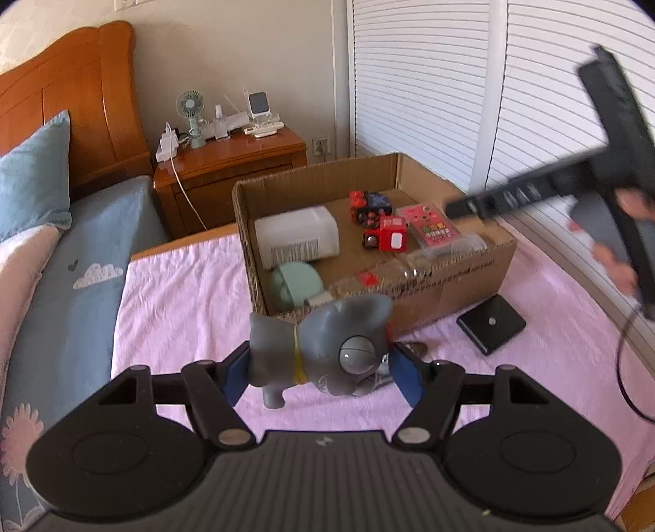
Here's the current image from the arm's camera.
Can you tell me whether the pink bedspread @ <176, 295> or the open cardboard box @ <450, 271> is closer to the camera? Looks like the open cardboard box.
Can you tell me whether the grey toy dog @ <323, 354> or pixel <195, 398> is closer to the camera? Looks like pixel <195, 398>.
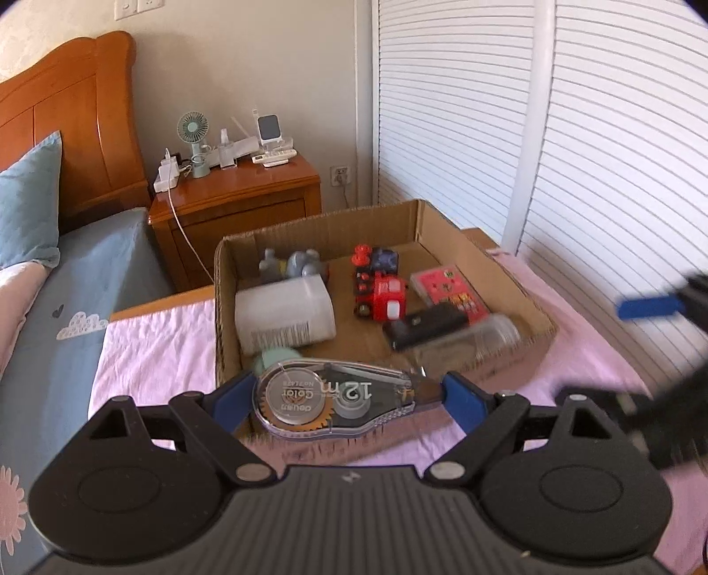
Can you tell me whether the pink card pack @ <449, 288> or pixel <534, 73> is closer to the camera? Looks like the pink card pack @ <449, 288>.
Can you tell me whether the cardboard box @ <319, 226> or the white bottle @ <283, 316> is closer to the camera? Looks like the white bottle.
